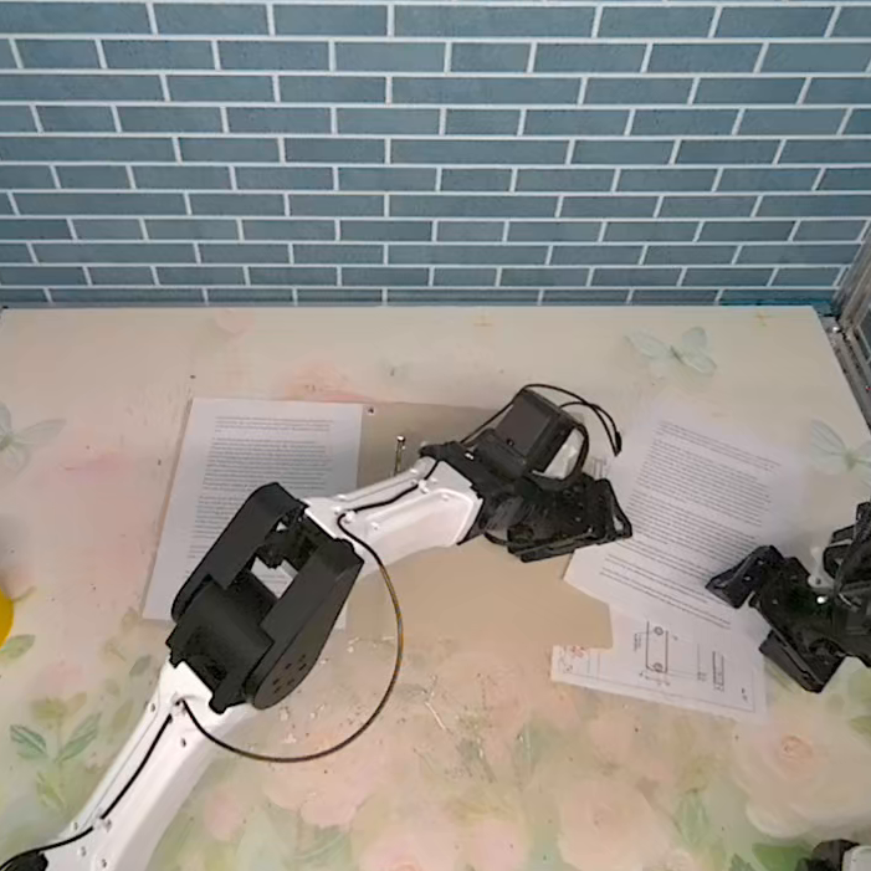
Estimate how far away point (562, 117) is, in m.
1.057
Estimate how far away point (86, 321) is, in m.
1.247
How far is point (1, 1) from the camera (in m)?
0.948
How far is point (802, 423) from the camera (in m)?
1.125
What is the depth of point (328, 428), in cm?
110.6
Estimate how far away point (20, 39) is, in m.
0.982
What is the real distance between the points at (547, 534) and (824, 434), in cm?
44.8
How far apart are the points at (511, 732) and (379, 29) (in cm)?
73.0
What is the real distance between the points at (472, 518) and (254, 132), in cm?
56.0
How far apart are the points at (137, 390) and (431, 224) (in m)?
0.429
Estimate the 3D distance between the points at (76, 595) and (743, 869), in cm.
69.1
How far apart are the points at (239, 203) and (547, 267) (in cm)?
41.8
